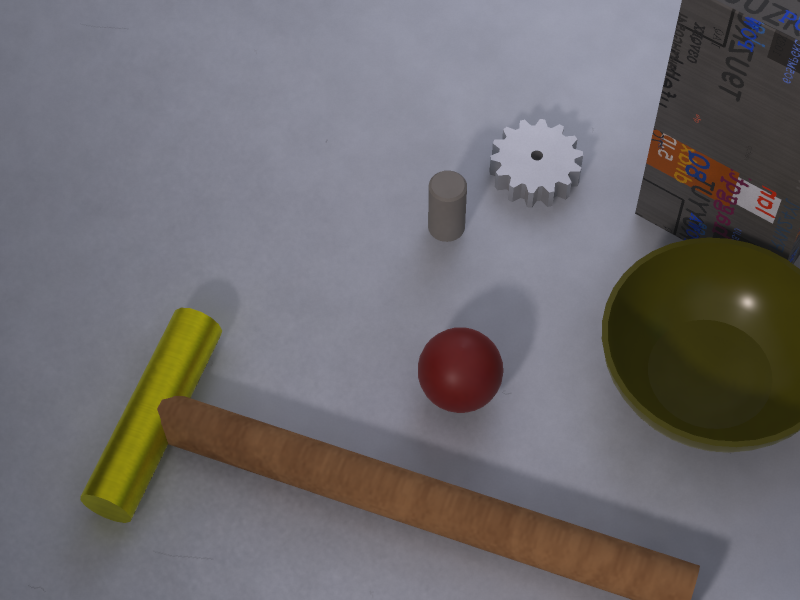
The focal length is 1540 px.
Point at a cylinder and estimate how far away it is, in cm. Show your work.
Location: (447, 205)
Endpoints: (428, 206), (465, 206)
Size in pixels = 465 - 428 = 37 px
Actual size ≈ 1.9 cm
Distance from the camera = focal length * actual size / size in pixels = 1540 * 1.9 / 37 = 79.1 cm
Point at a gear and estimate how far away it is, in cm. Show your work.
Location: (536, 163)
Endpoints: (490, 163), (581, 163)
Size in pixels = 581 - 490 = 91 px
Actual size ≈ 5.1 cm
Distance from the camera = focal length * actual size / size in pixels = 1540 * 5.1 / 91 = 86.3 cm
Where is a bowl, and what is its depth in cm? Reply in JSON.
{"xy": [708, 343], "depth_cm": 79.3}
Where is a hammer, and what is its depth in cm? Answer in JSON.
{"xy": [349, 478], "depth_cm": 73.3}
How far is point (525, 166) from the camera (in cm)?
84.0
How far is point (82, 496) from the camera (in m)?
0.735
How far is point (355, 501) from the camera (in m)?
0.736
